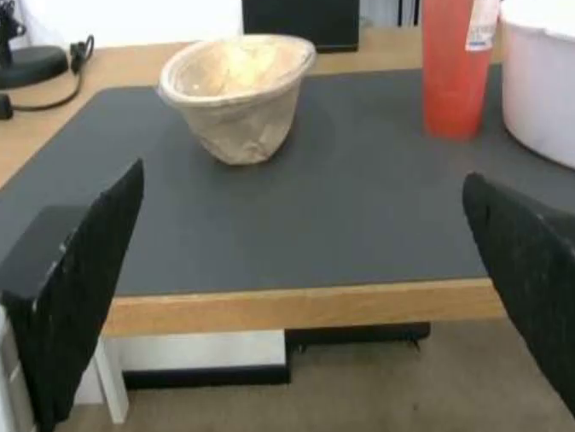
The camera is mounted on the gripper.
camera range to pixel (99, 425):
1.147 meters
depth reading for pixel (407, 254):
0.304 meters
distance camera to pixel (246, 390):
1.217 meters
range to pixel (481, 399):
1.181 meters
